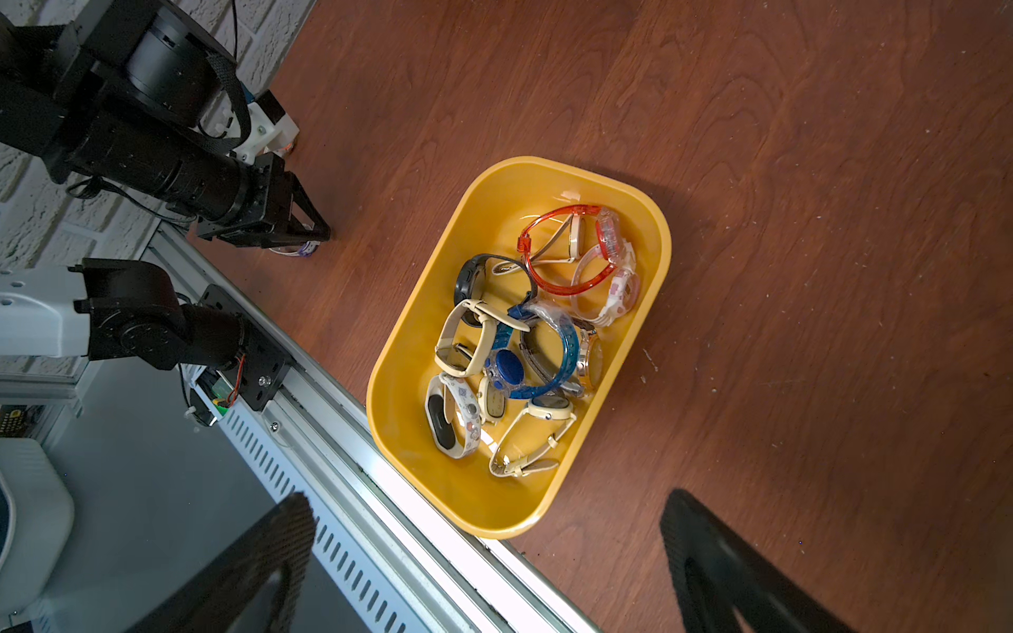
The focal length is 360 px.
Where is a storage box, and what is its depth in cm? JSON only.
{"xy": [525, 185], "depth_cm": 30.0}
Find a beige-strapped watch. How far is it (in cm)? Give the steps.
Pixel: (550, 407)
Endpoints: (517, 477), (557, 395)
Size in pixels = √((557 - 517)² + (477 - 395)²) = 91 px
True size ≈ 6.7 cm
Depth = focal length · true size / size in pixels = 360 · 6.7 / 91 = 26.5 cm
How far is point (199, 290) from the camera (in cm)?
49.5
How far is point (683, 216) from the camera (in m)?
0.290
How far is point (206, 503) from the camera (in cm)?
39.9
